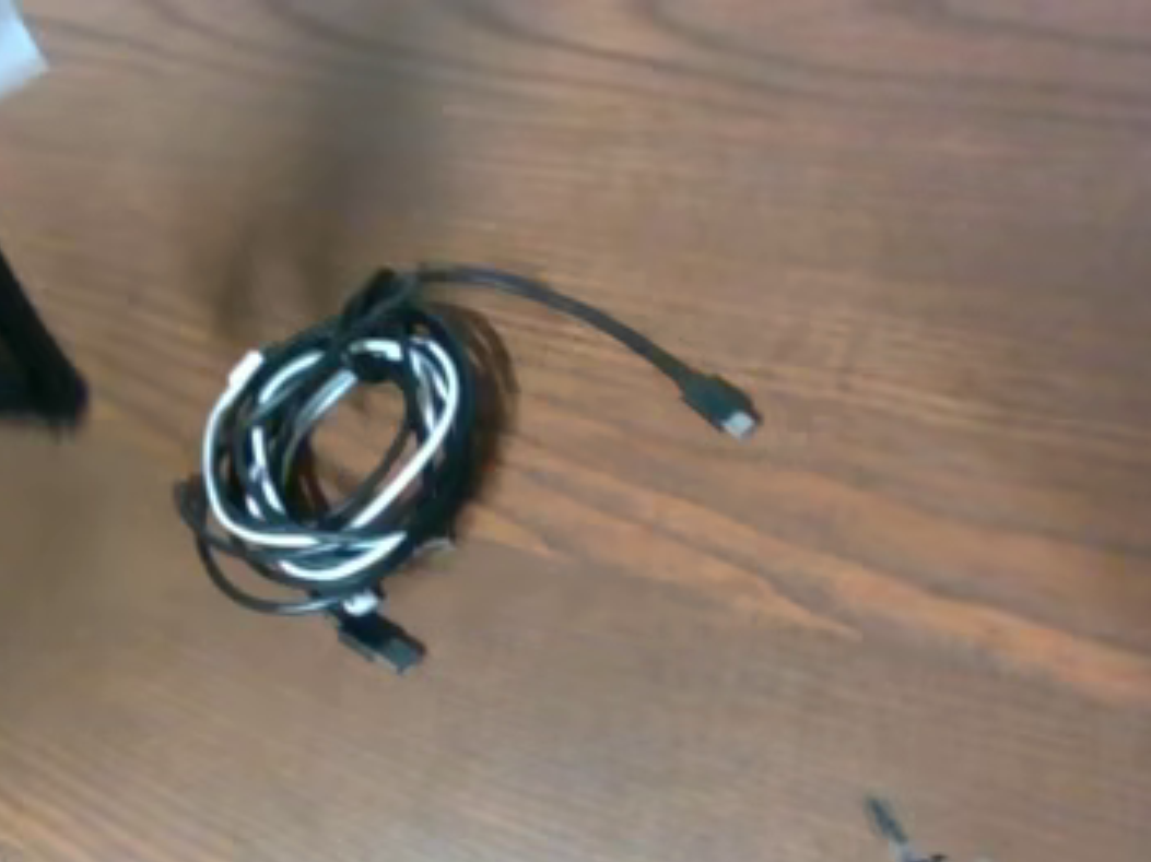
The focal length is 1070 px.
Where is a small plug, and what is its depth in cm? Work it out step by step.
Pixel: (716, 394)
Opposite edges: (687, 378), (755, 429)
Span in pixels = sqrt((755 - 687)^2 + (429 - 378)^2) = 85 px
True span: about 3.1 cm
Distance from the camera = focal length * true span / span in pixels = 1070 * 3.1 / 85 = 39.0 cm
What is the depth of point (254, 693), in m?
0.424
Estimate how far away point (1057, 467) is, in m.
0.336
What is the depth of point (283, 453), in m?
0.430
